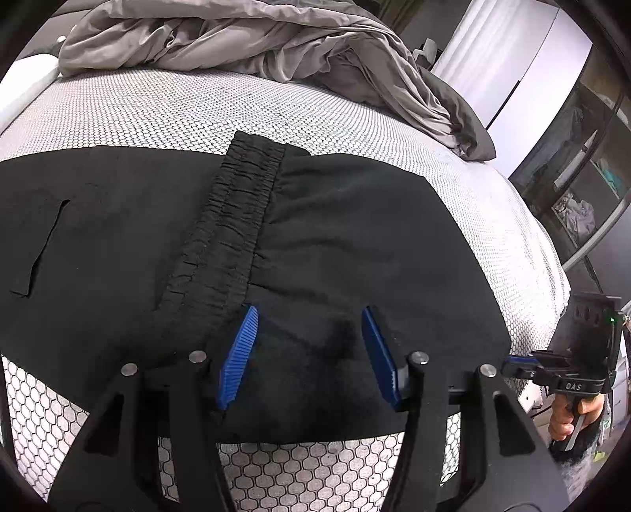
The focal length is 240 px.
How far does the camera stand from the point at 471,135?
2.255 feet

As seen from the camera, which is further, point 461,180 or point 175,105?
point 461,180

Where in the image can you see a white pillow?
(23, 86)

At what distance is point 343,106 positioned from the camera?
0.582 metres

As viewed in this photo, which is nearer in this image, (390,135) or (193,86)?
(193,86)

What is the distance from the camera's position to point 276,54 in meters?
0.467

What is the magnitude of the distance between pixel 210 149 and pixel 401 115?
652 millimetres

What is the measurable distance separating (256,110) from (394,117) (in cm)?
54.1

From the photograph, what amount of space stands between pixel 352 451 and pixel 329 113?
0.608m

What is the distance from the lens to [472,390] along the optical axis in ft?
0.196

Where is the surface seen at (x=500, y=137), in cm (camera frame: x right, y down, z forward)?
(216.8, -130.4, 189.9)

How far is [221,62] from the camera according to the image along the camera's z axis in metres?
0.428

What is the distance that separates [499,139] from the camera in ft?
6.281

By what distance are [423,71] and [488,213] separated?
0.629 meters

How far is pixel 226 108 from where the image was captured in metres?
0.377

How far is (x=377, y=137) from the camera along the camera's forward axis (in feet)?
1.736

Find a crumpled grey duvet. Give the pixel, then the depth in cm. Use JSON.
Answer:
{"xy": [275, 51], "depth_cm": 45.9}

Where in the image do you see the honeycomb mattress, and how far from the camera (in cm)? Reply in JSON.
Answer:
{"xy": [196, 111], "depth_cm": 34.2}

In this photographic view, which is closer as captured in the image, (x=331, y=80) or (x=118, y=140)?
(x=118, y=140)

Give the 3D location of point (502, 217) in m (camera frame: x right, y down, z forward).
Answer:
(0.604, -0.107, 0.581)

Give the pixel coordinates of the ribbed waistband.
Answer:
(236, 221)

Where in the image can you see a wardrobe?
(584, 156)
